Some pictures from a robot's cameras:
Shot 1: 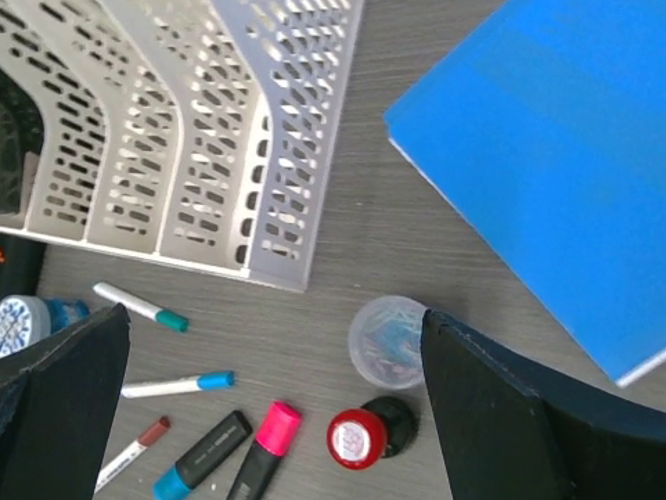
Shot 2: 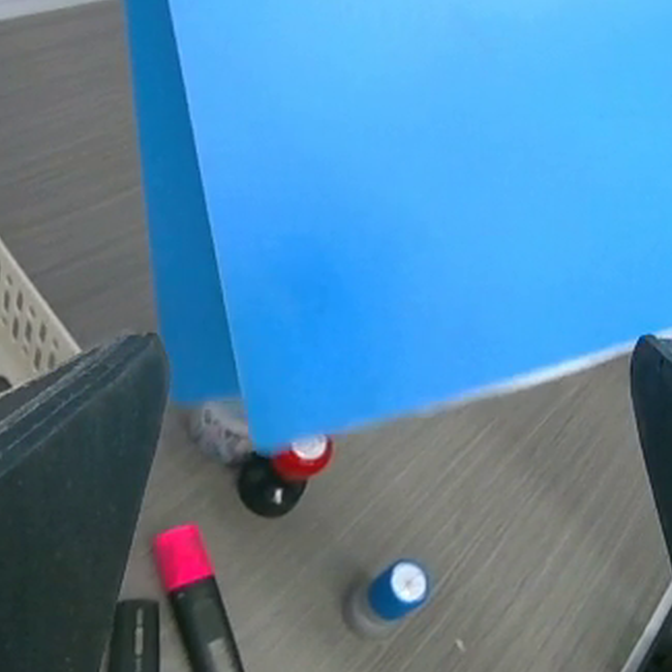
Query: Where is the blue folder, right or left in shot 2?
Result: Right.
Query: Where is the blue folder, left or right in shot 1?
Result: Right.
